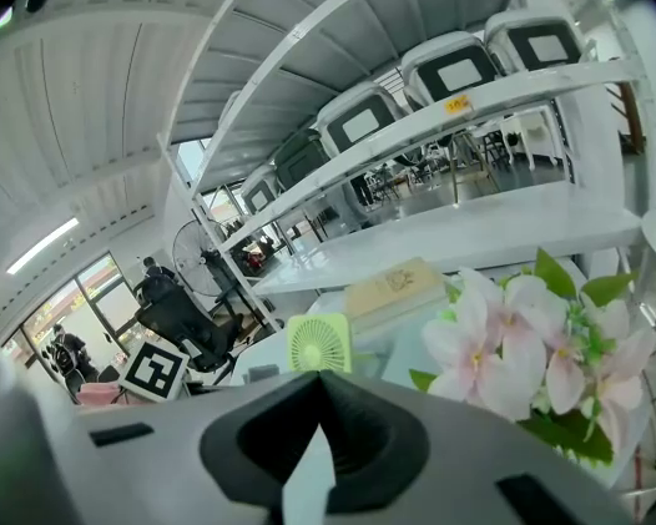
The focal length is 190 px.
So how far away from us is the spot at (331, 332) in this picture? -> About 10.5 inches
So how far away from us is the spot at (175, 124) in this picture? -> About 31.5 inches
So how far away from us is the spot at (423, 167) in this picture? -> About 156.7 inches
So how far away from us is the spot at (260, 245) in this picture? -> About 180.5 inches
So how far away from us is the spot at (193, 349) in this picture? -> About 42.1 inches
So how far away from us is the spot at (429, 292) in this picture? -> About 14.0 inches
